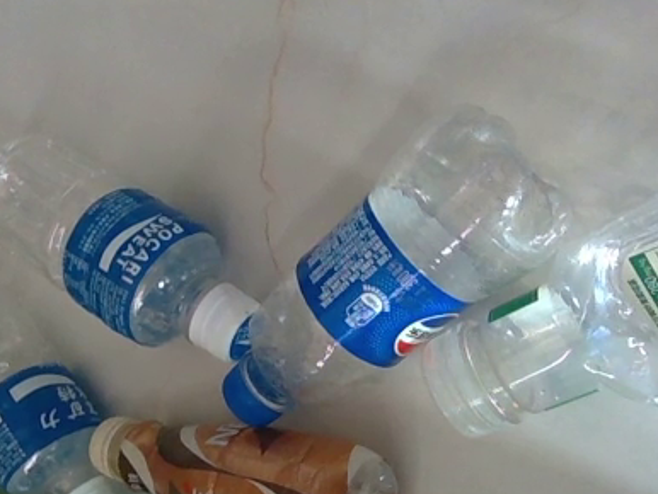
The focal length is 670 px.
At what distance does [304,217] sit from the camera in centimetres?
30.9

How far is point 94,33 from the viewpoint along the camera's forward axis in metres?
0.358

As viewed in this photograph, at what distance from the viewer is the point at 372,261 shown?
0.233m

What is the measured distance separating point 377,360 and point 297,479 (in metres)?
0.057

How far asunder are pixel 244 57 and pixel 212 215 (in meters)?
0.076

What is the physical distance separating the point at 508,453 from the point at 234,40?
0.723 feet

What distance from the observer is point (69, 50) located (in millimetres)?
366

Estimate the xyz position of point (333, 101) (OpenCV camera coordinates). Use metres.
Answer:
(0.001, -0.063, 0.300)

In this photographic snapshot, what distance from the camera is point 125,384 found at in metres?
0.360

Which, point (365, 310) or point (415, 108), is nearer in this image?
point (365, 310)

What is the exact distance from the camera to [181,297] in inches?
11.32

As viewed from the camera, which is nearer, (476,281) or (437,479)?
(476,281)

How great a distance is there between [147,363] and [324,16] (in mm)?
196

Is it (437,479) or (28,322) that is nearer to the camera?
(437,479)

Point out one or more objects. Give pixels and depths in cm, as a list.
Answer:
- blue-labelled bottles (118, 261): 27.9 cm

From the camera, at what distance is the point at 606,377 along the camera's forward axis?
0.216 metres

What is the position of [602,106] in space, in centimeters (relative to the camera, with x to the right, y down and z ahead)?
(9.6, -4.9, 25.6)

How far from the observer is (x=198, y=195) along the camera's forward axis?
333 millimetres
